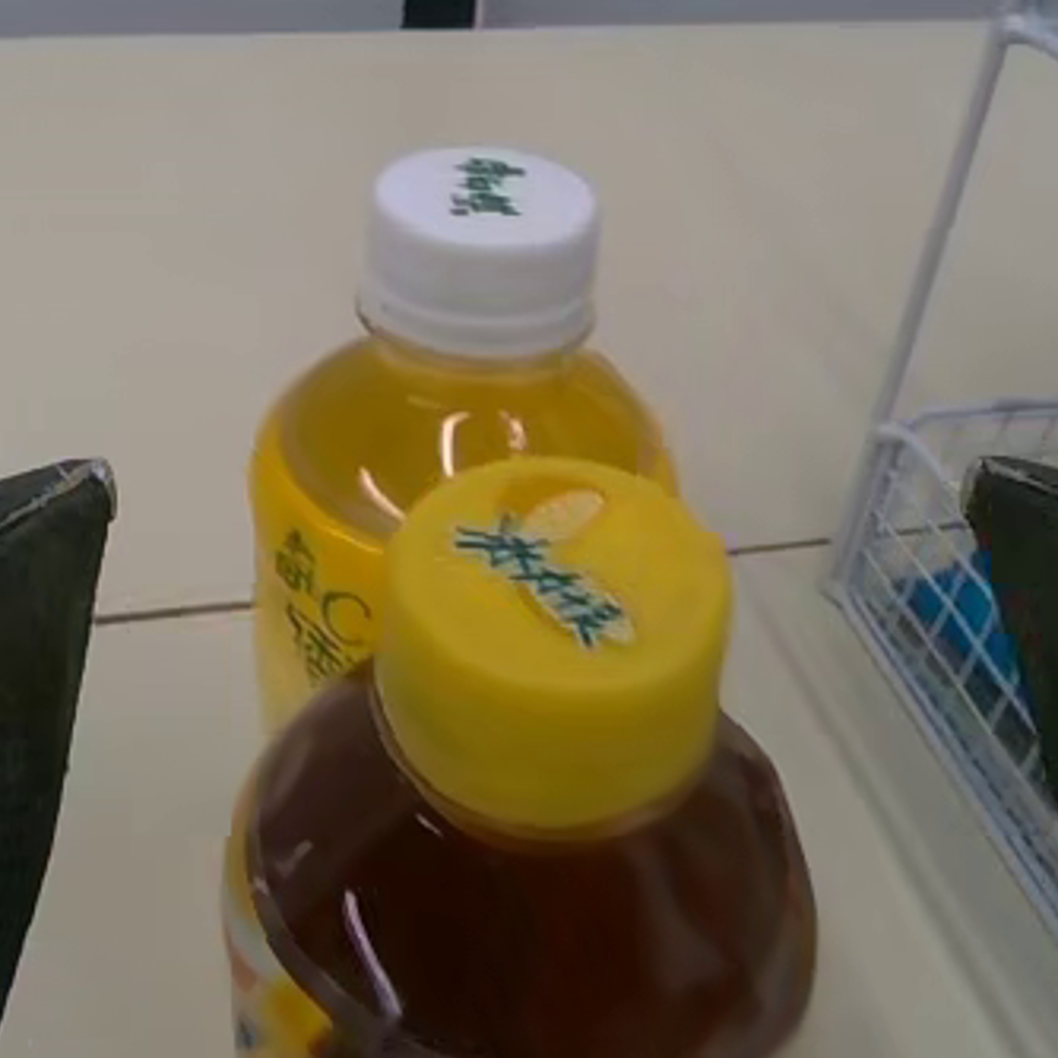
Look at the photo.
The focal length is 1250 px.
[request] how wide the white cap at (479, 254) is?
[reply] Roughly 0.029 meters.
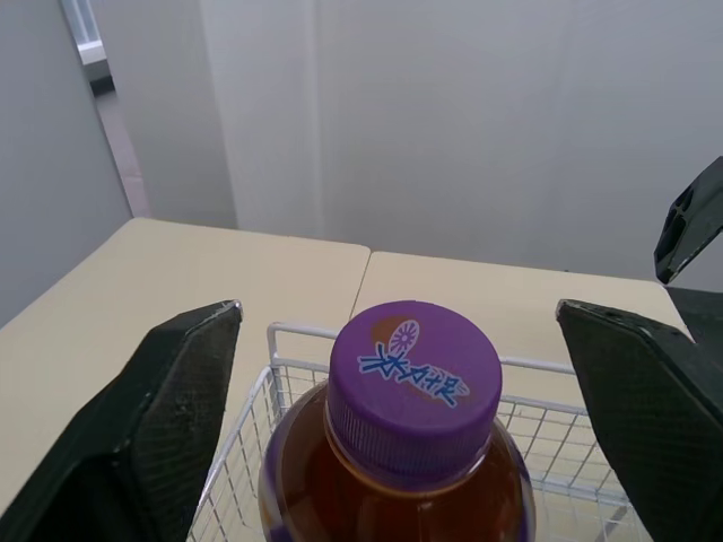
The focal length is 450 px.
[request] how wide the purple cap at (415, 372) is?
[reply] Roughly 0.026 meters.
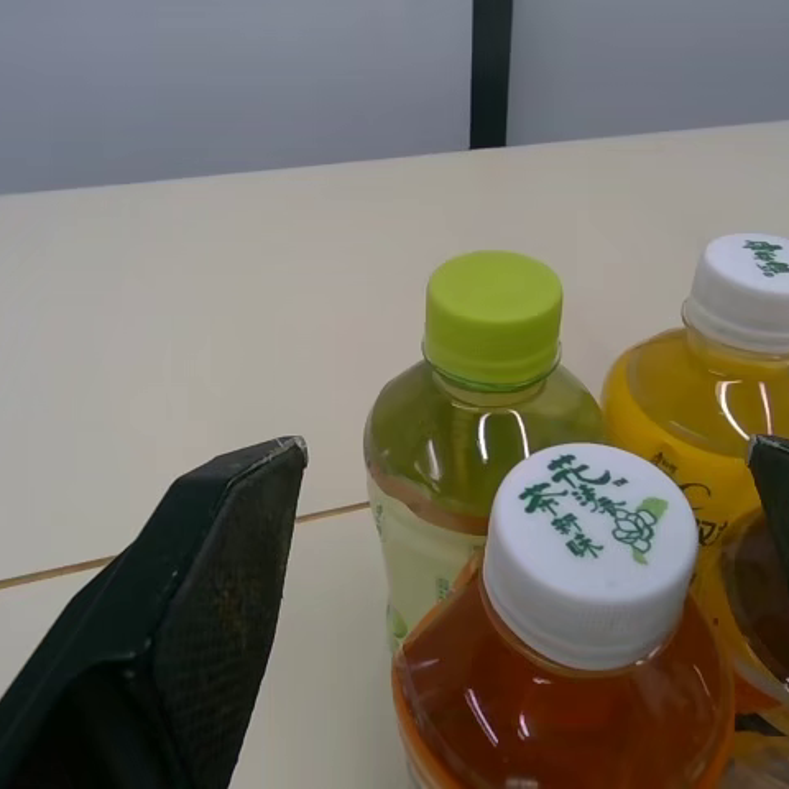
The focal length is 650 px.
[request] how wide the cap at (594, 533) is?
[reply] Roughly 0.026 meters.
